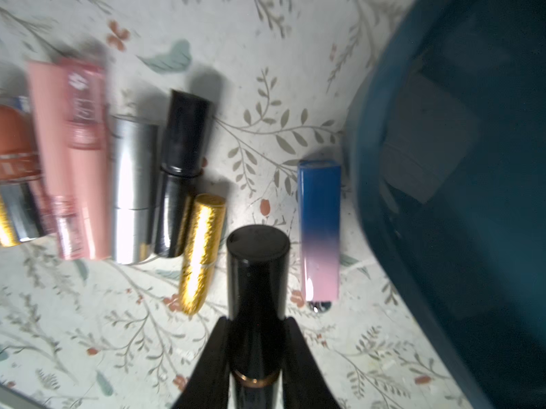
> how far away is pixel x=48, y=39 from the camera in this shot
11.1 centimeters
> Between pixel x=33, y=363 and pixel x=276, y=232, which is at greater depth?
pixel x=33, y=363
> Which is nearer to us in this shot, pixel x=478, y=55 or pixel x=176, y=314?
pixel x=478, y=55
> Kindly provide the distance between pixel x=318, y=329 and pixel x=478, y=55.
15.9 centimeters
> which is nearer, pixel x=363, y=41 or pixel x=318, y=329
pixel x=363, y=41
